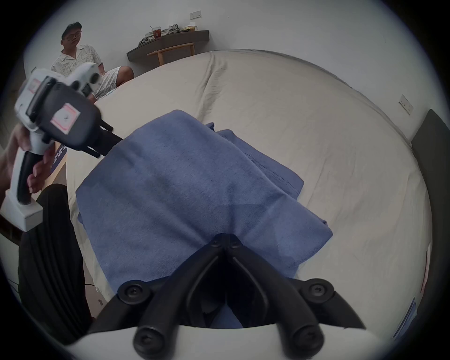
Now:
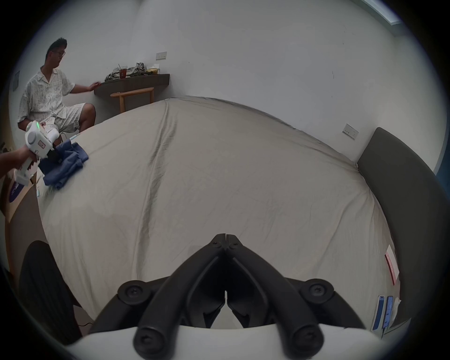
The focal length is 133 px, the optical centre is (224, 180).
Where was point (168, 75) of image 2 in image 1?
[207, 31]
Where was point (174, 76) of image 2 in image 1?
[215, 32]
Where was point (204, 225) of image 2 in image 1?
[279, 140]
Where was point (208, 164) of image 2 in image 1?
[272, 90]
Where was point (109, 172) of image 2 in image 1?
[151, 100]
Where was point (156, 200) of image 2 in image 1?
[211, 113]
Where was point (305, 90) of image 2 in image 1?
[359, 49]
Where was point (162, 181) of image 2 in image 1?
[218, 98]
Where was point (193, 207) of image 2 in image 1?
[262, 121]
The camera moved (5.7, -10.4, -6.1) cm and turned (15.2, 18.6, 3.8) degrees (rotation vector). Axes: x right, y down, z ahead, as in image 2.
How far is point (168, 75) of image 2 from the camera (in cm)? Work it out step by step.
In image 1: (207, 31)
Lens distortion: too large to triangulate
Estimated depth ≈ 113.6 cm
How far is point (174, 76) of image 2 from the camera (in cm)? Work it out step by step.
In image 1: (215, 32)
Lens distortion: too large to triangulate
Estimated depth ≈ 114.8 cm
